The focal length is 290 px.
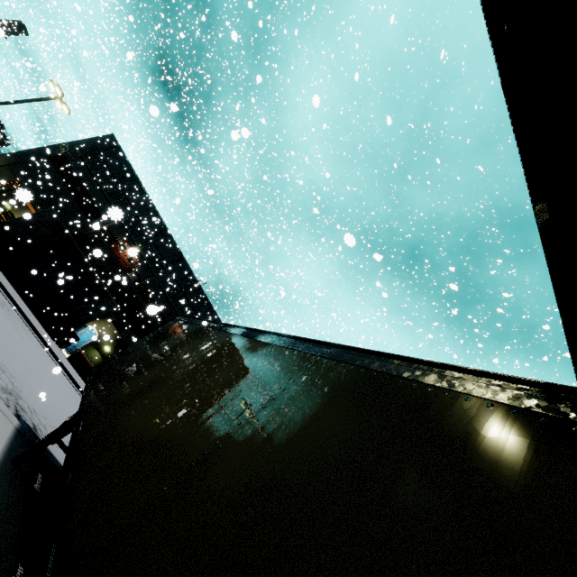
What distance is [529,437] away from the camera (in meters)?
1.38

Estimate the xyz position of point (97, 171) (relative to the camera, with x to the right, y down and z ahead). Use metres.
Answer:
(-20.83, -12.75, 31.52)

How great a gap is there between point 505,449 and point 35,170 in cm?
3929

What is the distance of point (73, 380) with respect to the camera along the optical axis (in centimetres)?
1875

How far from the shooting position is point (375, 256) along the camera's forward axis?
5.22m

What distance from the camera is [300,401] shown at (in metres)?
2.44

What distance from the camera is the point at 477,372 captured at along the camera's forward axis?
6.19 feet

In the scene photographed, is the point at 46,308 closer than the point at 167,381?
No

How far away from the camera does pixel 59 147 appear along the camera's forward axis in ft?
96.6

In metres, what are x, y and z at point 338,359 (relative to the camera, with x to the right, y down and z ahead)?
(0.48, 0.67, 2.75)

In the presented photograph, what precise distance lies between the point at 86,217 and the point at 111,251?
5.48 meters

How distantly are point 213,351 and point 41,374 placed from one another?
12.8 m

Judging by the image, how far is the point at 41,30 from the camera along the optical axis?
52.0ft

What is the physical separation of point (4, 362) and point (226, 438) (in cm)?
1063

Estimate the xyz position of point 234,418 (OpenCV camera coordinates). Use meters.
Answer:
(-0.49, 1.20, 2.65)

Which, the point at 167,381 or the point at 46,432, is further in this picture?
the point at 46,432

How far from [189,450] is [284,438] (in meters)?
0.97

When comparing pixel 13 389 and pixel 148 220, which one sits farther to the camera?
pixel 148 220

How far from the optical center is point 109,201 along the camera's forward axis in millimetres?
31844

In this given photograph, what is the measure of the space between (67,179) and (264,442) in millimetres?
37732

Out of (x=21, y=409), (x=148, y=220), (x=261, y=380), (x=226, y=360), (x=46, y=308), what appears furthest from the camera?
(x=148, y=220)

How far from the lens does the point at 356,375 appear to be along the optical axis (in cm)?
242

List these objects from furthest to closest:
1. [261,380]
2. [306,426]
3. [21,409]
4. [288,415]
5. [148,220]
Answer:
[148,220] → [21,409] → [261,380] → [288,415] → [306,426]
